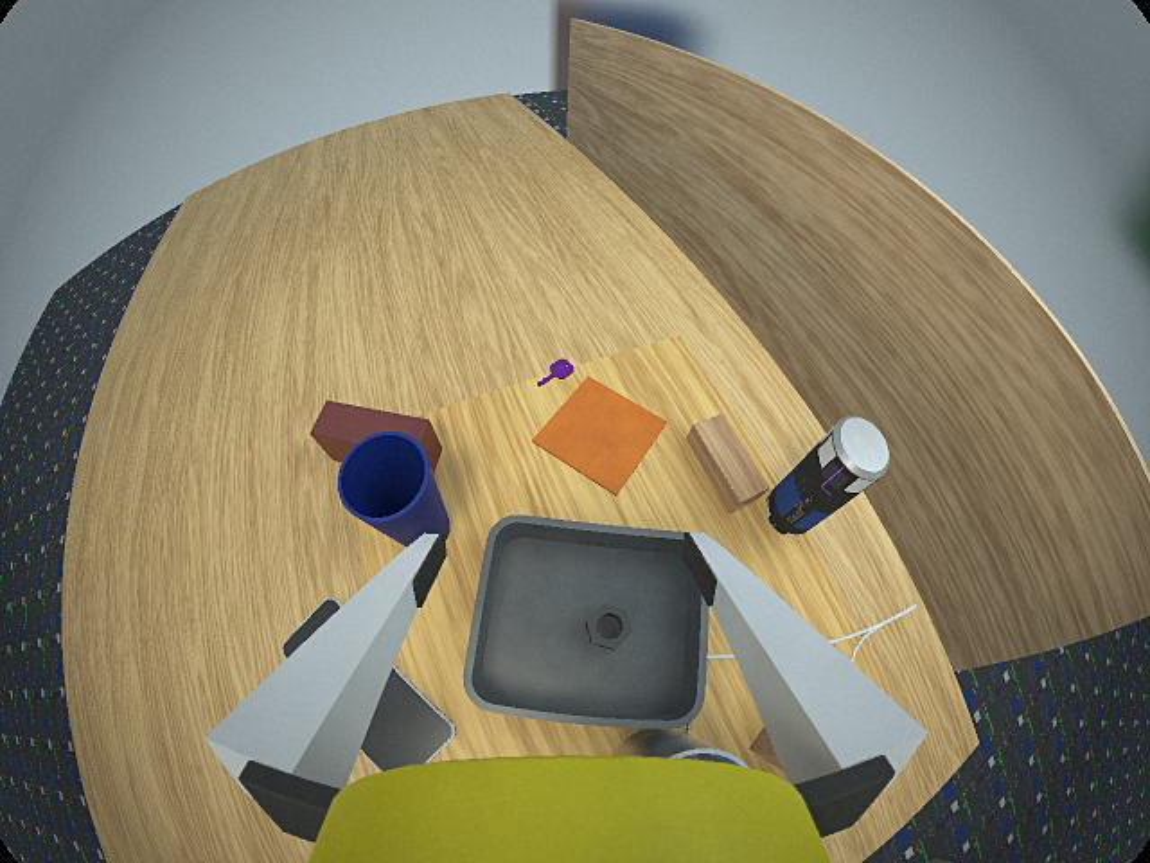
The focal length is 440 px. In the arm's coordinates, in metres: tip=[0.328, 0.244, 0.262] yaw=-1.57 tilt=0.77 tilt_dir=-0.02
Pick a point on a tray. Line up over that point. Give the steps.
Tray: pixel (556, 613)
Where the gripper would land if lowered vertically: (561, 609)
Offset right in the image ≈ -0.004 m
Offset up in the image ≈ -0.003 m
Image right, in the arm's axes = (cos(yaw), sin(yaw)) = (cos(-1.57), sin(-1.57)) = (0.001, -1.000)
Image up, in the arm's axes = (-sin(yaw), cos(yaw)) = (1.000, 0.001)
Move = offset right * image right + offset up * image up = -0.004 * (0.001, -1.000) + (-0.003) * (1.000, 0.001) = (-0.003, 0.004) m
New position = tip + move = (0.328, 0.244) + (-0.003, 0.004) = (0.325, 0.248) m
Length of the move = sqrt((-0.003)^2 + 0.004^2) = 0.005 m
Lined up before the move (within 0.02 m)? 0.005 < 0.02, so yes
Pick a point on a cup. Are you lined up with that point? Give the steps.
Cup: pixel (390, 486)
Where the gripper would land if lowered vertically: (561, 609)
Offset right in the image ≈ -0.138 m
Offset up in the image ≈ 0.087 m
Image right, in the arm's axes = (cos(yaw), sin(yaw)) = (cos(-1.57), sin(-1.57)) = (0.001, -1.000)
Image up, in the arm's axes = (-sin(yaw), cos(yaw)) = (1.000, 0.001)
Move = offset right * image right + offset up * image up = -0.138 * (0.001, -1.000) + 0.087 * (1.000, 0.001) = (0.087, 0.138) m
New position = tip + move = (0.328, 0.244) + (0.087, 0.138) = (0.415, 0.382) m
Length of the move = sqrt(0.087^2 + 0.138^2) = 0.163 m
Lined up (within 0.02 m)? 0.163 >= 0.02, so no
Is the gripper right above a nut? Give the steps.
Nut: pixel (615, 615)
Where the gripper would land if lowered vertically: (561, 609)
Offset right in the image ≈ 0.042 m
Offset up in the image ≈ -0.007 m
Image right, in the arm's axes = (cos(yaw), sin(yaw)) = (cos(-1.57), sin(-1.57)) = (0.001, -1.000)
Image up, in the arm's axes = (-sin(yaw), cos(yaw)) = (1.000, 0.001)
Move = offset right * image right + offset up * image up = 0.042 * (0.001, -1.000) + (-0.007) * (1.000, 0.001) = (-0.007, -0.042) m
New position = tip + move = (0.328, 0.244) + (-0.007, -0.042) = (0.321, 0.202) m
Length of the move = sqrt((-0.007)^2 + (-0.042)^2) = 0.043 m
Lined up (within 0.02 m)? 0.043 >= 0.02, so no
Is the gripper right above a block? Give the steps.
Block: pixel (726, 462)
Where the gripper would land if lowered vertically: (561, 609)
Offset right in the image ≈ 0.149 m
Offset up in the image ≈ 0.119 m
Image right, in the arm's axes = (cos(yaw), sin(yaw)) = (cos(-1.57), sin(-1.57)) = (0.001, -1.000)
Image up, in the arm's axes = (-sin(yaw), cos(yaw)) = (1.000, 0.001)
Move = offset right * image right + offset up * image up = 0.149 * (0.001, -1.000) + 0.119 * (1.000, 0.001) = (0.119, -0.149) m
New position = tip + move = (0.328, 0.244) + (0.119, -0.149) = (0.447, 0.095) m
Length of the move = sqrt(0.119^2 + (-0.149)^2) = 0.191 m
Lined up (within 0.02 m)? 0.191 >= 0.02, so no
